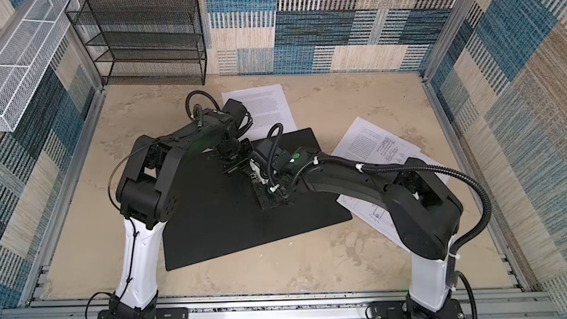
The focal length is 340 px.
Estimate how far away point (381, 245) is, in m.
0.860
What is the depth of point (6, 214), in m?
0.800
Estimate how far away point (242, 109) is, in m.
0.881
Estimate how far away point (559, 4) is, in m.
0.728
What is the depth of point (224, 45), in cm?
117.0
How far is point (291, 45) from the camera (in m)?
1.181
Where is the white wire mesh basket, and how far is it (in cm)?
(2, 99), 72.0 cm
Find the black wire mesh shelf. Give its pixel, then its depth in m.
(134, 33), 1.126 m
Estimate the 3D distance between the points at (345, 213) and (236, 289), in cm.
33.7
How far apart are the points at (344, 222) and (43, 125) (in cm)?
85.4
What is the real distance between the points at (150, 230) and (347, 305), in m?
0.509
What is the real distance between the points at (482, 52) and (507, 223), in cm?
46.8
